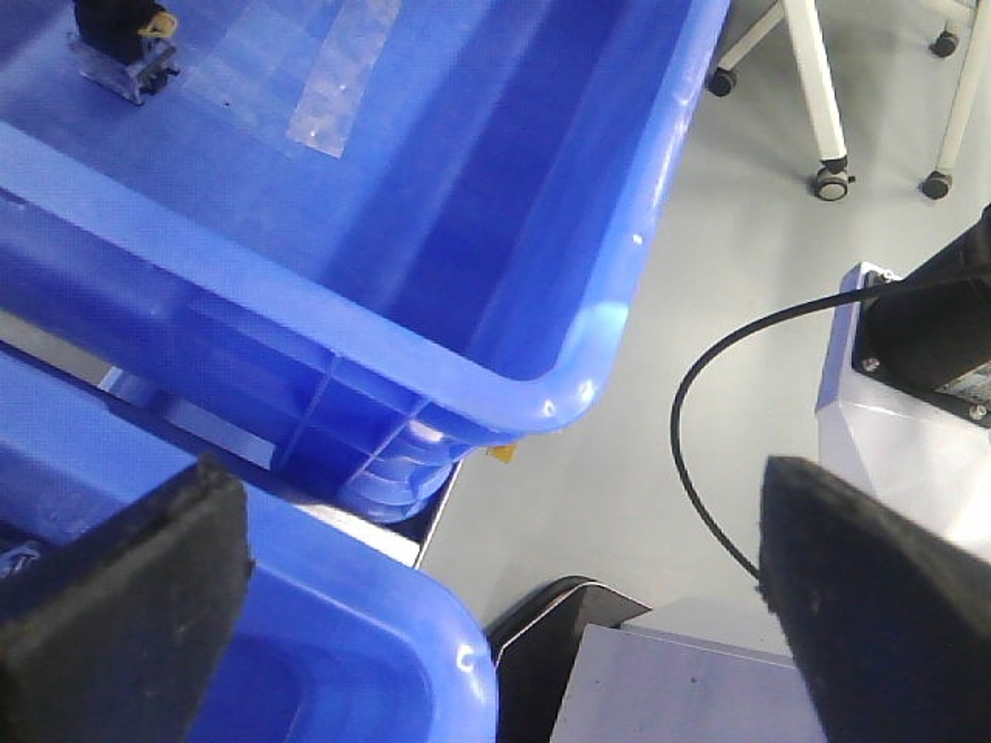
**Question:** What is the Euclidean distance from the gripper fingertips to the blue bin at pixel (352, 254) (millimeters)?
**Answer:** About 283 mm straight-line.

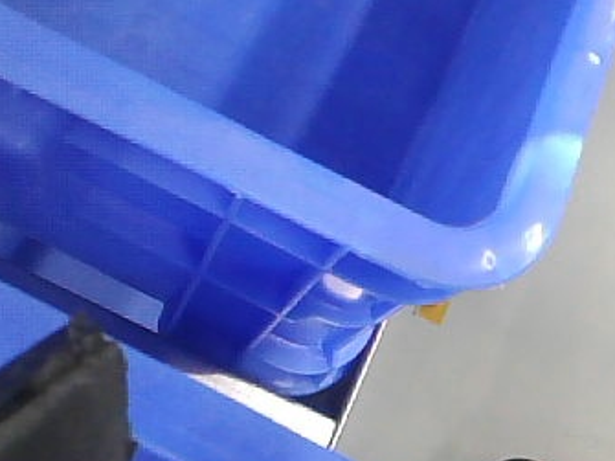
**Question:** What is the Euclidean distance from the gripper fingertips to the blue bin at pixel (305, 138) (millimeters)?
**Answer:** About 272 mm straight-line.

